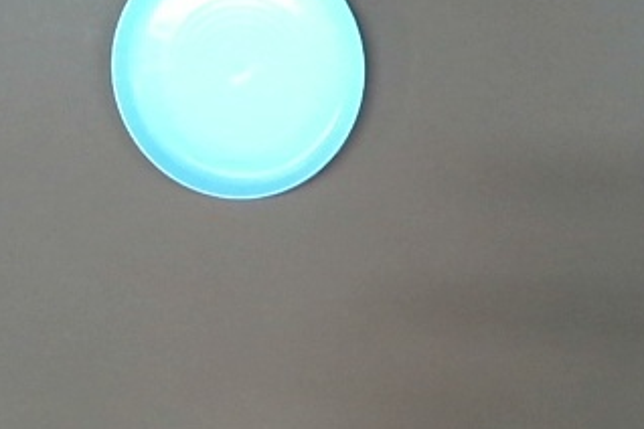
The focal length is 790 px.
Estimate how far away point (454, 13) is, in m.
0.56
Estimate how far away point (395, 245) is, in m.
0.61
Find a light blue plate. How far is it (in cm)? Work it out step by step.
Position in the image: (237, 41)
Edge pixels: (112, 67), (363, 67)
Span in the image = 363 - 112 = 251 px
Physical span ≈ 18.4 cm
Distance = focal length × physical span / span in the image = 790 × 18.4 / 251 = 57.9 cm
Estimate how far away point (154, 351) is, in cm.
64.9
